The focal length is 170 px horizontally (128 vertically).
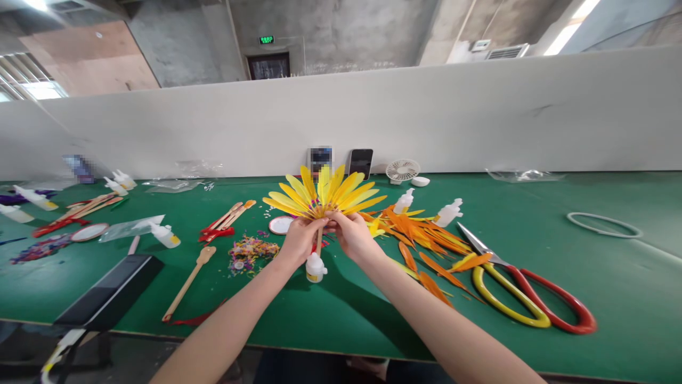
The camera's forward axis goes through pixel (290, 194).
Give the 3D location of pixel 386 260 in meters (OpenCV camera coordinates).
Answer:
(0.131, 0.120, 0.234)

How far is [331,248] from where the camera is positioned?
0.366m

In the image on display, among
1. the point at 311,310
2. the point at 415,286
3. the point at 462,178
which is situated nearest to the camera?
the point at 415,286

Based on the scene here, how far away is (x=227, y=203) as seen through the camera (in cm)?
57.3

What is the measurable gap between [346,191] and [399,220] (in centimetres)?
23.5

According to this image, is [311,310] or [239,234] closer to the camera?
[311,310]

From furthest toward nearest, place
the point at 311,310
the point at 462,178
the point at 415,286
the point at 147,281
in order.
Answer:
1. the point at 462,178
2. the point at 147,281
3. the point at 311,310
4. the point at 415,286

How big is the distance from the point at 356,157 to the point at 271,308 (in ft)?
1.959

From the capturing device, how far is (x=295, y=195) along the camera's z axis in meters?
0.278

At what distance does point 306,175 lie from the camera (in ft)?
0.885

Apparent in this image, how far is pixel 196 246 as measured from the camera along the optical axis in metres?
0.401

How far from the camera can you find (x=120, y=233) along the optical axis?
457mm

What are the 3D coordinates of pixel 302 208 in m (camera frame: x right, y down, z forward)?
(0.020, 0.033, 0.288)

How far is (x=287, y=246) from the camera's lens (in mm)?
265

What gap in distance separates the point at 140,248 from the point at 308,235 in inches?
16.90

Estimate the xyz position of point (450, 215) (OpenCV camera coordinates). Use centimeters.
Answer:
(35.6, 6.4, 38.3)

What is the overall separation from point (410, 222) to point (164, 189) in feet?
2.798

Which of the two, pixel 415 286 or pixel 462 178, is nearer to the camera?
pixel 415 286

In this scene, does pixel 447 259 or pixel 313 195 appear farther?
pixel 447 259

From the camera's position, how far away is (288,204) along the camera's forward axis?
0.279 meters

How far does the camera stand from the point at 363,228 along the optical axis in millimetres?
262

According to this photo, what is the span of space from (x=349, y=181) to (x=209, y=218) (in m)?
0.418

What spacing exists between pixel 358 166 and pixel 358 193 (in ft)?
1.295
